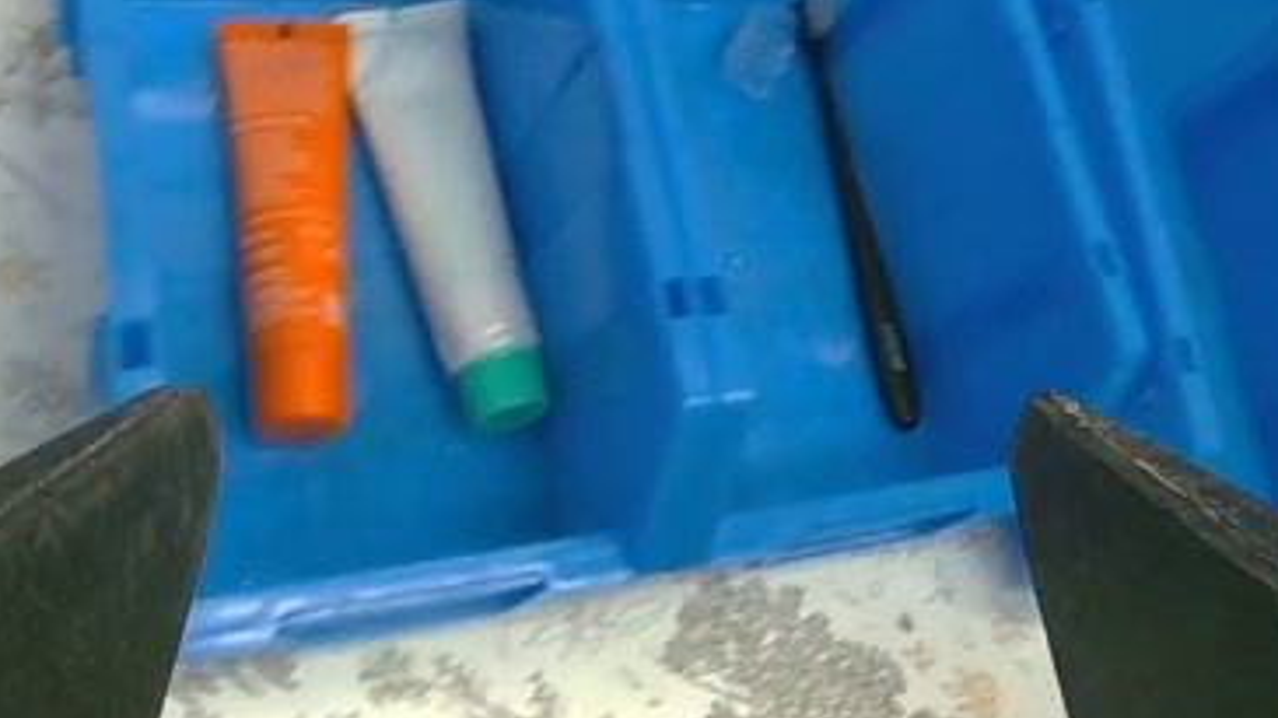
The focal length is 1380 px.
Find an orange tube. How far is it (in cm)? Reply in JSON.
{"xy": [285, 71], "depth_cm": 46.1}
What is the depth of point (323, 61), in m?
0.47
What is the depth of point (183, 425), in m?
0.14
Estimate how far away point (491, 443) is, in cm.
45.4
